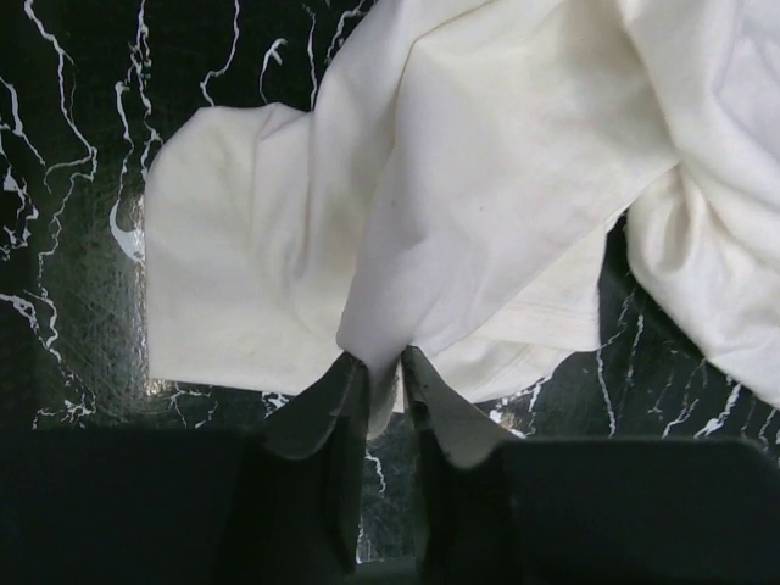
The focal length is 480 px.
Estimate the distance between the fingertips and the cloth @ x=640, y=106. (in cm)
About 17.4 centimeters straight-line.
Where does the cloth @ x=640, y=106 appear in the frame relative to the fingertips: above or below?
In the frame, the cloth @ x=640, y=106 is above the fingertips.
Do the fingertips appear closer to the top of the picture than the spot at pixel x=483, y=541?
Yes.
